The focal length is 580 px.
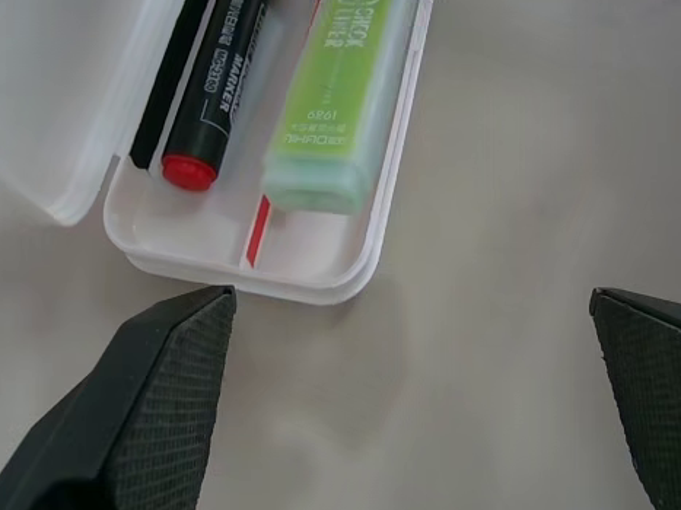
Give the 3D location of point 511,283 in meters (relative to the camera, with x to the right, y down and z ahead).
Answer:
(0.052, 0.009, 0.171)

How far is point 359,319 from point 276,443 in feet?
0.141

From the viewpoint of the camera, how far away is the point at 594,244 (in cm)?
17.3

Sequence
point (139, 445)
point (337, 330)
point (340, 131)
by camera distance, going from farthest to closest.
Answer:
point (337, 330)
point (340, 131)
point (139, 445)

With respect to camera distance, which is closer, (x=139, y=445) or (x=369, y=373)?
(x=139, y=445)

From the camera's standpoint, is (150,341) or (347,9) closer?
(150,341)

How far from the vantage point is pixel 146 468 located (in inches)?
2.54

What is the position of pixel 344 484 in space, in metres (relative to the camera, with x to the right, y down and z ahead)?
(0.001, 0.064, 0.159)

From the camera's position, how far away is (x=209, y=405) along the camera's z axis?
8.9 cm

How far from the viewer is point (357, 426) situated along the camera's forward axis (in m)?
0.164

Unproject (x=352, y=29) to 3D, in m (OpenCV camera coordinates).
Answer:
(0.003, -0.054, 0.137)

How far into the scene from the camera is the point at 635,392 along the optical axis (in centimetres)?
8.4

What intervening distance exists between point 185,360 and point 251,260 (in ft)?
0.356

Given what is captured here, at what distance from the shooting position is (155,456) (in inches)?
2.62

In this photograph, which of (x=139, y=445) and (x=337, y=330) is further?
(x=337, y=330)

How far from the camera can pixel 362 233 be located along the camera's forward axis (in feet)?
0.604

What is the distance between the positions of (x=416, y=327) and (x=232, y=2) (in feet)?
0.439

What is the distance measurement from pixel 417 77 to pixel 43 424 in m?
0.166

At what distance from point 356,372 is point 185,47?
0.132m

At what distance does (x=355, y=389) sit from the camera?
0.168 metres

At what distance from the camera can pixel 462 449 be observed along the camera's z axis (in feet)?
0.518

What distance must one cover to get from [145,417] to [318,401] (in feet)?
0.352

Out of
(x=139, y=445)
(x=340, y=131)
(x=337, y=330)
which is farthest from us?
(x=337, y=330)
